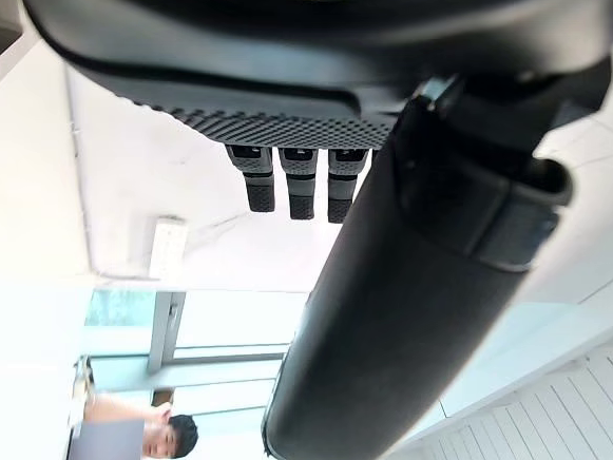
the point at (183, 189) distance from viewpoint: 77.1 cm
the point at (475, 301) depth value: 4.9 cm
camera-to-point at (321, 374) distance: 6.2 cm
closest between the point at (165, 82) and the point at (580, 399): the point at (165, 82)
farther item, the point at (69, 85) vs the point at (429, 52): the point at (69, 85)
